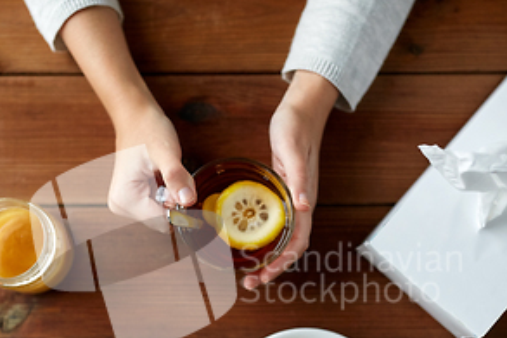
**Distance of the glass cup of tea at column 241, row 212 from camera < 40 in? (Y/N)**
Y

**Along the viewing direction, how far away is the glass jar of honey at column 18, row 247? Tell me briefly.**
The depth is 22.8 in.

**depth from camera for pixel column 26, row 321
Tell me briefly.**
Approximately 24.1 in.

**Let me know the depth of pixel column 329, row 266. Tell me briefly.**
Roughly 24.0 in.

